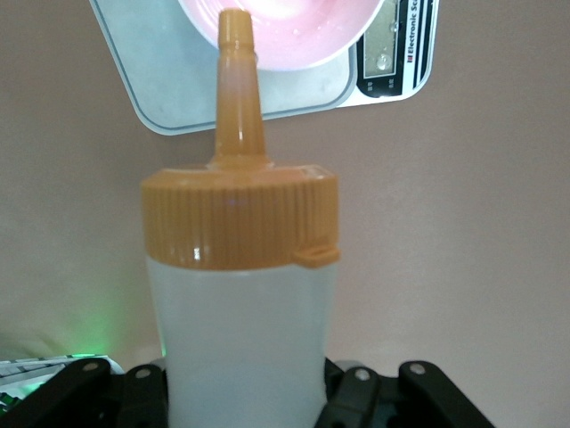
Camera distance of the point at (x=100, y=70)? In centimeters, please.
Estimated at 24.5 centimeters.
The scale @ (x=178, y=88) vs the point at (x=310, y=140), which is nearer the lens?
The scale @ (x=178, y=88) is the nearer one.
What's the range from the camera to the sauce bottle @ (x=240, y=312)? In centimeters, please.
Depth: 7.7 centimeters.
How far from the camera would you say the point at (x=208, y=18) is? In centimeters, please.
Roughly 17.9 centimeters.
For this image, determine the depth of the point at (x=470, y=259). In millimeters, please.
It's 358 millimeters away.
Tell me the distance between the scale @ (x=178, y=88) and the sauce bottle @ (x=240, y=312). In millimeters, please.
Best guess: 184 millimeters.
